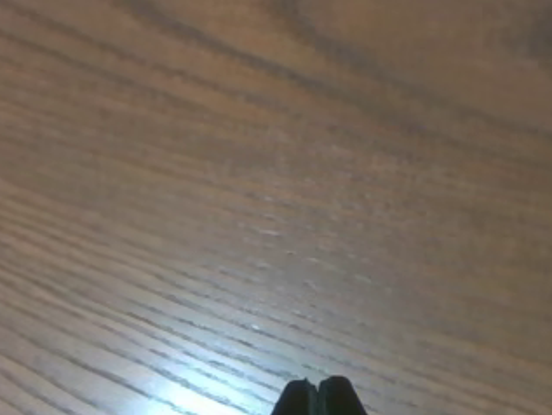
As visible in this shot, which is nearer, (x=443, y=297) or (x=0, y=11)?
(x=443, y=297)

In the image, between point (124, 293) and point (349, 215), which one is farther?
point (124, 293)

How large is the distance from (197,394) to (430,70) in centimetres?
16.8

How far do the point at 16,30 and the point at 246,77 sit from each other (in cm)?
12.0

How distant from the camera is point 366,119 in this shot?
0.742 feet

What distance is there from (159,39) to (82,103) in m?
0.047

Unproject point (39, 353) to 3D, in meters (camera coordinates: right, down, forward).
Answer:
(-0.111, 0.069, 0.272)

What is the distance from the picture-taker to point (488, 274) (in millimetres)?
212

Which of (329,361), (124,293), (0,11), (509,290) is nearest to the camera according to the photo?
(509,290)

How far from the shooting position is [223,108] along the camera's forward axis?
0.802 feet

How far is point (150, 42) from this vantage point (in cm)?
25.5

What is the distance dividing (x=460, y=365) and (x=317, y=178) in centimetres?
9.3

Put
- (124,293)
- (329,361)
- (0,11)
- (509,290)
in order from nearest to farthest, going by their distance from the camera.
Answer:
1. (509,290)
2. (329,361)
3. (124,293)
4. (0,11)

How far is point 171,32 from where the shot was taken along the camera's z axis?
0.252m

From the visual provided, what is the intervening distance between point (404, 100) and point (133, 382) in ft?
0.561

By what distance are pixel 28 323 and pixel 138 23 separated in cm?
14.9

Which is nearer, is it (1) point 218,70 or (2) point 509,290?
(2) point 509,290

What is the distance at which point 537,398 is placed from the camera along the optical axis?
20.6 centimetres

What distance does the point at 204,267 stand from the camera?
0.811ft

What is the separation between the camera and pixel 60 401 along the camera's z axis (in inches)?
10.59

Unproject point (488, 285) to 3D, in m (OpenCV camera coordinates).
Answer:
(0.082, 0.030, 0.212)

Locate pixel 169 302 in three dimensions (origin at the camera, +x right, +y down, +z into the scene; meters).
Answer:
(-0.046, 0.042, 0.252)

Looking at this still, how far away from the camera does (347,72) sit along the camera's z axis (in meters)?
0.228
